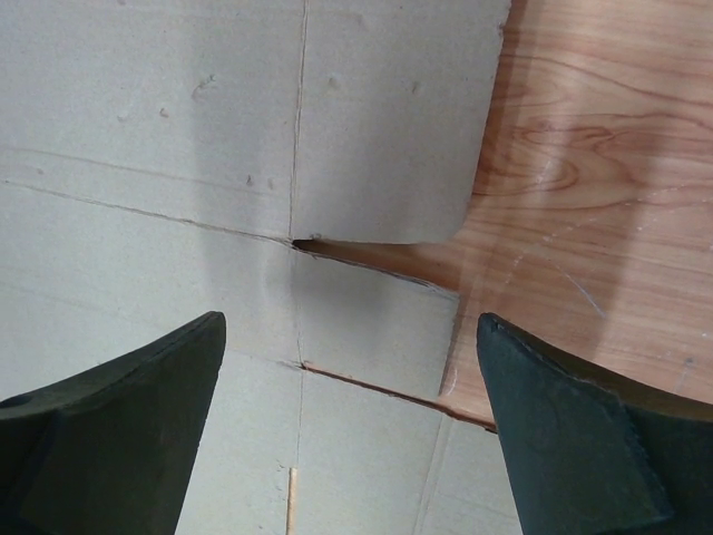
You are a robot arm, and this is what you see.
Q1. What distance separates the point at (x=59, y=365) from the camera?
(a) 132 mm
(b) 240 mm
(c) 73 mm
(d) 437 mm
A1. (b)

Q2. Tell me how far into the scene the point at (x=169, y=312) sits, measured from the camera.
(a) 61 mm
(b) 357 mm
(c) 110 mm
(d) 199 mm
A2. (d)

Q3. Work out how far the point at (x=212, y=74) is from the camera's viewpoint.
(a) 81 mm
(b) 150 mm
A3. (b)

Q4. From where the camera sits, does the point at (x=614, y=126) lie nearer than the point at (x=436, y=476)?
(a) No
(b) Yes
A4. (b)

Q5. What's the camera's distance to the point at (x=584, y=117)?
(a) 250 mm
(b) 1063 mm
(c) 121 mm
(d) 516 mm
A5. (c)

Q6. For this image, determine the depth of the point at (x=492, y=99).
(a) 213 mm
(b) 127 mm
A6. (b)

